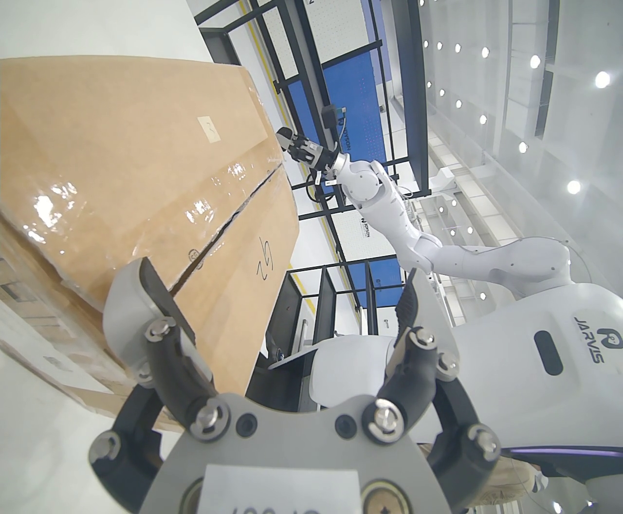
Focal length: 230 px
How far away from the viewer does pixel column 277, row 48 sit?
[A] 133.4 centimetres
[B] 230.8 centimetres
[B] 230.8 centimetres
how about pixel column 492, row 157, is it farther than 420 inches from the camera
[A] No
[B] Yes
[A] No
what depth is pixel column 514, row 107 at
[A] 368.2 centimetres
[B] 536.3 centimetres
[A] 368.2 centimetres
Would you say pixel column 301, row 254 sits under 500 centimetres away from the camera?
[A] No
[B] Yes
[B] Yes
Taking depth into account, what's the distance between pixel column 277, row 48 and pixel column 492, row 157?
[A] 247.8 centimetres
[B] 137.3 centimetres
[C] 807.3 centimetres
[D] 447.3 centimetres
[D] 447.3 centimetres
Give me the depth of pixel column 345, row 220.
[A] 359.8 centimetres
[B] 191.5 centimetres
[A] 359.8 centimetres
